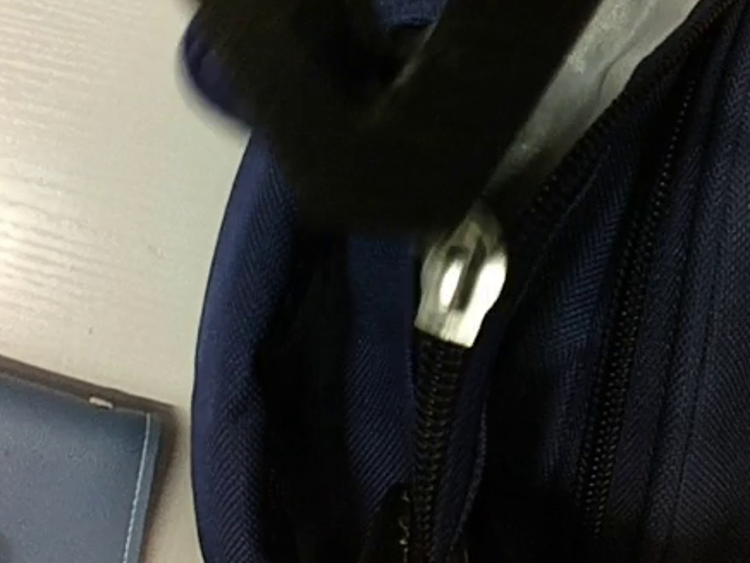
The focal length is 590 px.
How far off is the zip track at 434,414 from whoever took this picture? I'd estimate 7.0 cm.
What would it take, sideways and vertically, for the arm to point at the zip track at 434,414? Move the gripper 0.4 cm left and 3.4 cm up.
